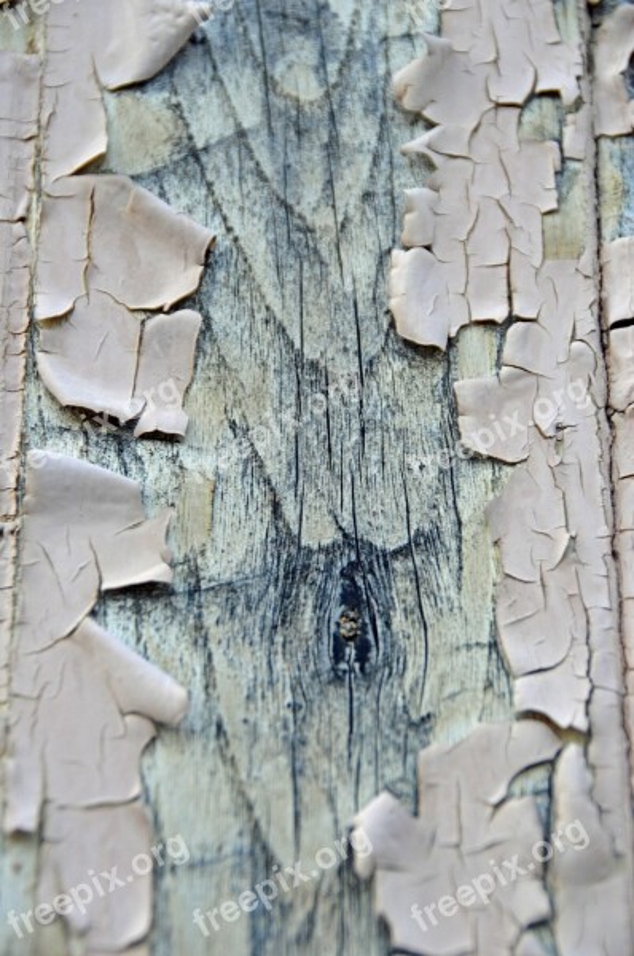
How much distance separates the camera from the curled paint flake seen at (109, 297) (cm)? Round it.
Around 25 centimeters.

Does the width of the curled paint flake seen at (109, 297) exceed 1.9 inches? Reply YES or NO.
NO

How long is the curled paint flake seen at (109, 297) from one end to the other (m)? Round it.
I'd guess 0.04 meters.

